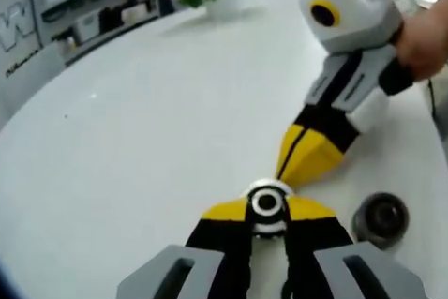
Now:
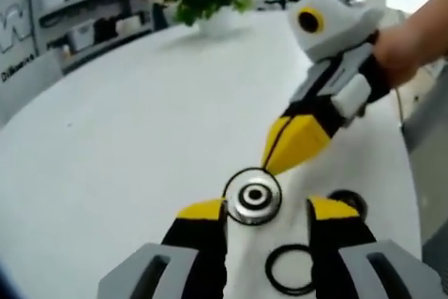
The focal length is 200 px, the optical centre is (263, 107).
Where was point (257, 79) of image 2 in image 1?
[269, 59]
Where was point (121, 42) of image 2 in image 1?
[126, 30]
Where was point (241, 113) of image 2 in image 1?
[252, 97]
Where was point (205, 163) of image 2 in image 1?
[210, 158]
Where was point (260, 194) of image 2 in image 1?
[278, 201]
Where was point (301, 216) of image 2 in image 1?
hidden
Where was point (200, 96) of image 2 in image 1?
[205, 79]
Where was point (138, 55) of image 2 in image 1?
[142, 41]
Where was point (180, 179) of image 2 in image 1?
[179, 178]
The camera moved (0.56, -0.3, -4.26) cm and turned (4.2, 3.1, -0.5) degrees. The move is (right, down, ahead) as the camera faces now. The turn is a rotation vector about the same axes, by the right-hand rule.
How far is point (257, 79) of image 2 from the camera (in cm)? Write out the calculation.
Same point in image 1: (269, 59)
Lens distortion: small
Without the rotation = (269, 59) rotated by (-4.2, -3.1, 0.5) degrees = (259, 74)
Parallax in y = 74 − 79 = -5 px, too small to triangulate
Depth ≈ 40.3 cm
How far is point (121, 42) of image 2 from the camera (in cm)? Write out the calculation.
Same point in image 1: (126, 30)
Lens distortion: too large to triangulate
Depth ≈ 196.8 cm
